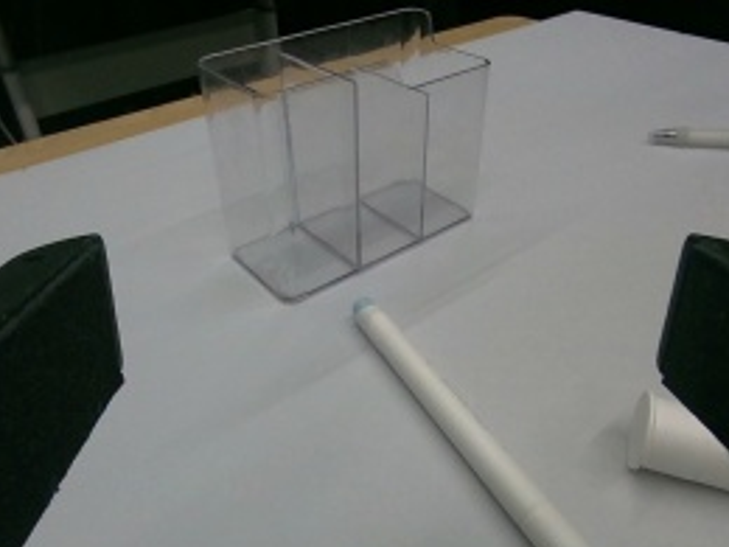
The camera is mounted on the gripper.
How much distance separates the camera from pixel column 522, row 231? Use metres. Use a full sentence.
Pixel column 522, row 231 appears at a camera distance of 0.337 m.
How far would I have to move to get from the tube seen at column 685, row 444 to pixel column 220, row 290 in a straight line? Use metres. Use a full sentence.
The 3D distance between the tube seen at column 685, row 444 and pixel column 220, row 290 comes to 0.208 m.
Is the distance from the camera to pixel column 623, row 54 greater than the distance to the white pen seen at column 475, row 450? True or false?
true
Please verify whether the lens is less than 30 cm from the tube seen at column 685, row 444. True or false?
true
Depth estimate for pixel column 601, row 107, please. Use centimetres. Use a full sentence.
Pixel column 601, row 107 lies at roughly 47.6 cm from the camera.
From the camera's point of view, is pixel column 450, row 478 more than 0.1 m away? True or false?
true
